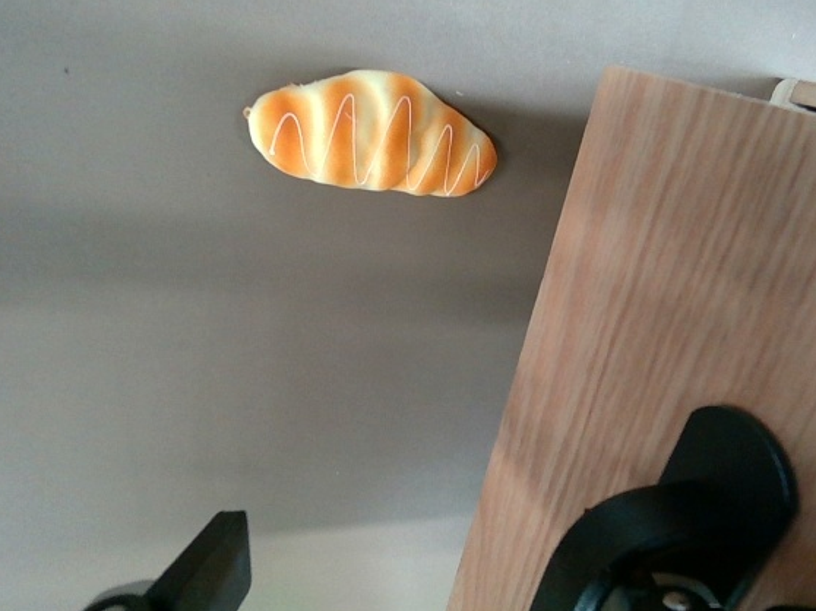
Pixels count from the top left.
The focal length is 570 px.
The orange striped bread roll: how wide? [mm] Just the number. 59
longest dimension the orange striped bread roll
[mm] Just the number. 130
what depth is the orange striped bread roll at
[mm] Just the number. 284
